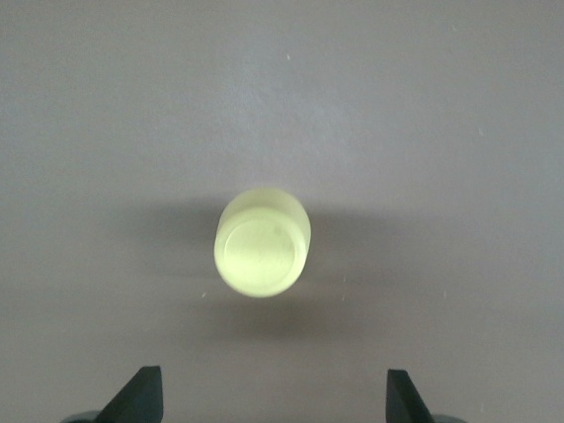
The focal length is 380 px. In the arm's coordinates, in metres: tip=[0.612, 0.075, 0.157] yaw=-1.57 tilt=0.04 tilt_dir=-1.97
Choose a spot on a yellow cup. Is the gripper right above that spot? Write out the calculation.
Yellow cup: at (263, 237)
Going straight down, the gripper lands at: (281, 284)
Offset right in the picture: about -0.010 m
Offset up in the picture: about 0.051 m
Picture right, in the arm's axes = (cos(yaw), sin(yaw)) = (cos(-1.57), sin(-1.57)) = (0.001, -1.000)
Picture up, in the arm's axes = (-sin(yaw), cos(yaw)) = (1.000, 0.001)
Move = offset right * picture right + offset up * picture up = -0.010 * (0.001, -1.000) + 0.051 * (1.000, 0.001) = (0.051, 0.010) m
New position = tip + move = (0.612, 0.075) + (0.051, 0.010) = (0.663, 0.085) m
Distance to move = sqrt(0.051^2 + 0.010^2) = 0.052 m
Lined up (within 0.02 m)? 0.052 >= 0.02, so no
